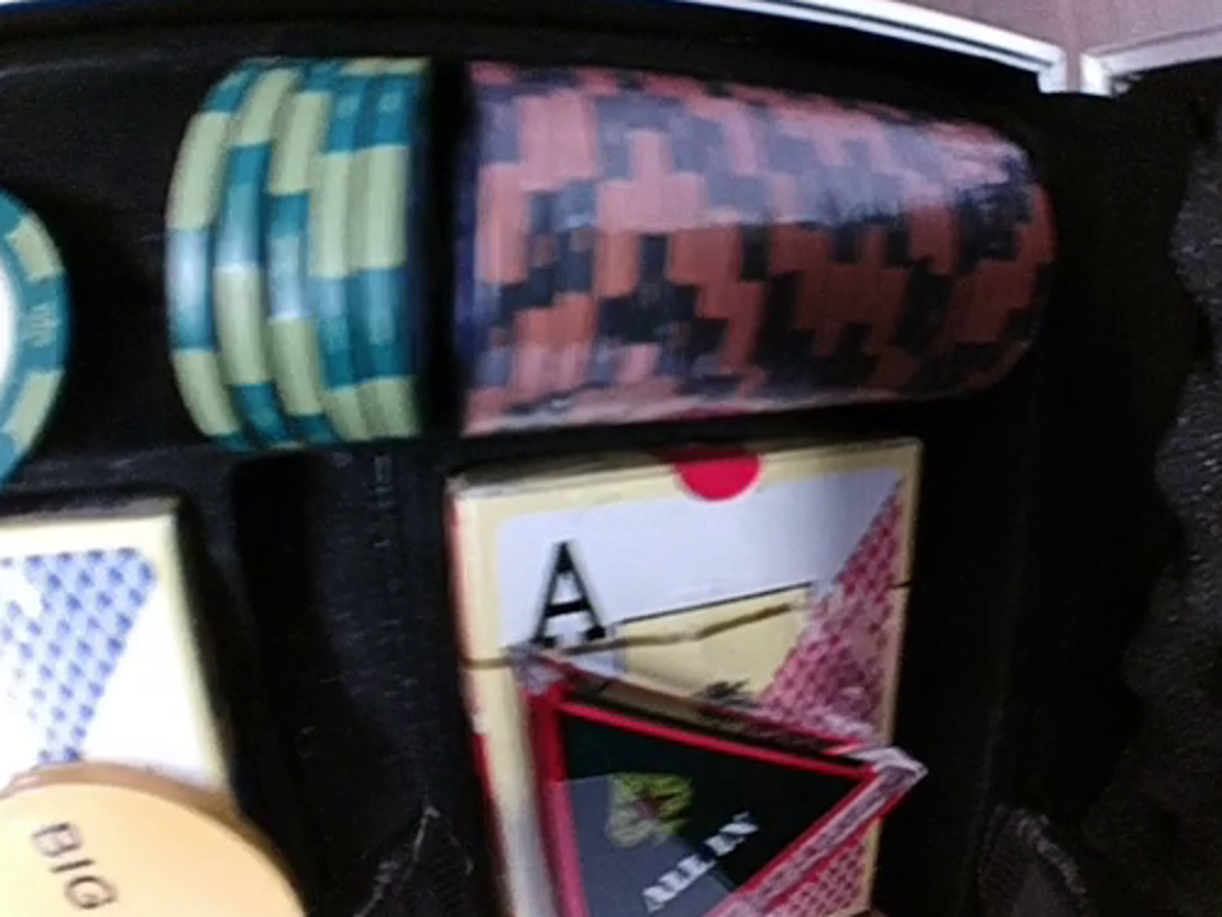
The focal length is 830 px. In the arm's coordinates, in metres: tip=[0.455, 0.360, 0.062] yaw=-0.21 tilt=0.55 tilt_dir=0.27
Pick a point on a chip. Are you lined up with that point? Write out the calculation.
Chip: pixel (243, 216)
Going straight down, the gripper lands at: (680, 810)
Gap right in the picture: about -0.044 m
Gap up in the picture: about 0.076 m
Picture right, in the arm's axes = (cos(yaw), sin(yaw)) = (cos(-0.21), sin(-0.21)) = (0.978, -0.208)
Picture up, in the arm's axes = (-sin(yaw), cos(yaw)) = (0.208, 0.978)
Move = gap right * picture right + gap up * picture up = -0.044 * (0.978, -0.208) + 0.076 * (0.208, 0.978) = (-0.027, 0.083) m
New position = tip + move = (0.455, 0.360) + (-0.027, 0.083) = (0.428, 0.443) m
Length of the move = sqrt((-0.027)^2 + 0.083^2) = 0.087 m
Lined up (within 0.02 m)? 0.087 >= 0.02, so no
